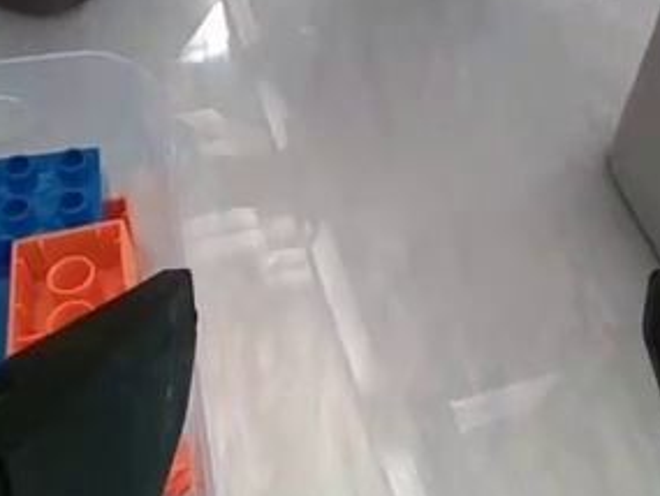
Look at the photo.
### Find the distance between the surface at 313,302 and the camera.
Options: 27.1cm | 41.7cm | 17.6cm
27.1cm

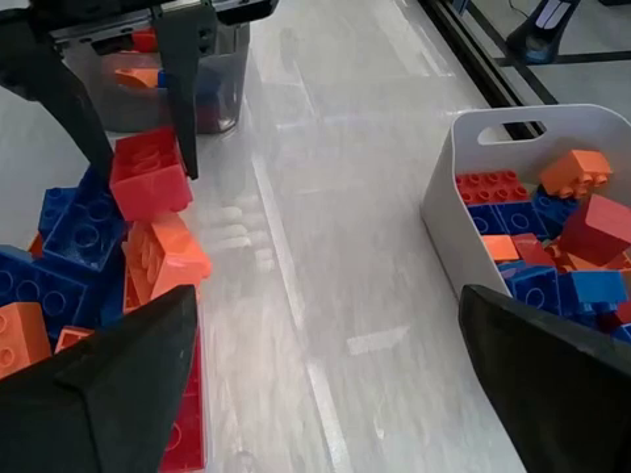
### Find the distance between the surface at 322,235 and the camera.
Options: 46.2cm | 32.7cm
32.7cm

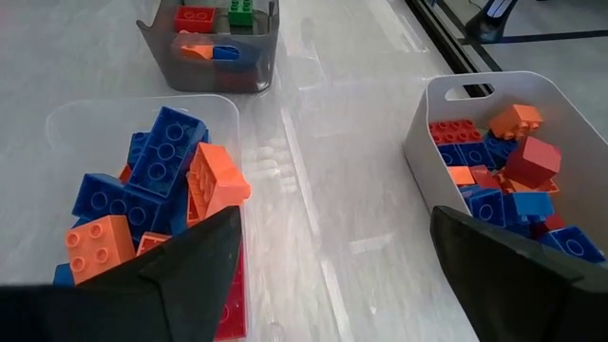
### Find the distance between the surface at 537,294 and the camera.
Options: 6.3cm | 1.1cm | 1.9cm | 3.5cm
6.3cm

